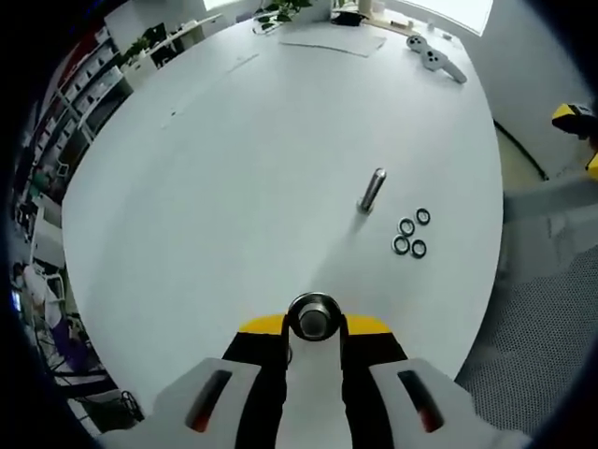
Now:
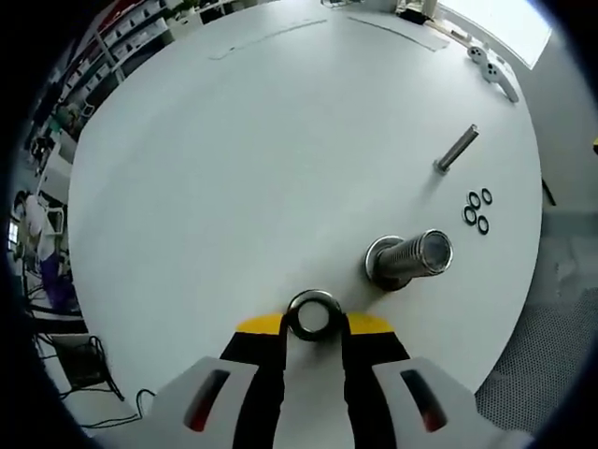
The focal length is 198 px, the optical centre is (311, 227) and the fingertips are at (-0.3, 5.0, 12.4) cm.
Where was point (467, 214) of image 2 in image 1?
[398, 245]
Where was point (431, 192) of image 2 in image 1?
[357, 235]
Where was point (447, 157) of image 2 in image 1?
[366, 200]
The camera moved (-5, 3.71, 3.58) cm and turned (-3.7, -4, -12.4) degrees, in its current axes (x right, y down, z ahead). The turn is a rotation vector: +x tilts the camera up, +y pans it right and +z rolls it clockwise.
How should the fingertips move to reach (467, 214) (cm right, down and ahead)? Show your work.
Match in image 1: (398, 245)
Lens distortion: too large to triangulate
Depth ≈ 14.3 cm
Right of the camera ≈ 14.7 cm
Down from the camera ≈ -1.2 cm
From the fingertips = (right, down, depth) - fingertips = (14.7, -1.2, 14.3) - (-0.3, 5.0, 12.4) = (15.0, -6.2, 1.9) cm
If I closed now, would that point be between the fingertips? no
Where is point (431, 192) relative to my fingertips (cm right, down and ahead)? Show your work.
Match in image 1: (357, 235)
Lens distortion: too large to triangulate
Depth ≈ 14.9 cm
Right of the camera ≈ 10.5 cm
Down from the camera ≈ -3.1 cm
From the fingertips = (right, down, depth) - fingertips = (10.5, -3.1, 14.9) - (-0.3, 5.0, 12.4) = (10.8, -8.1, 2.5) cm
If I closed now, would that point be between the fingertips? no
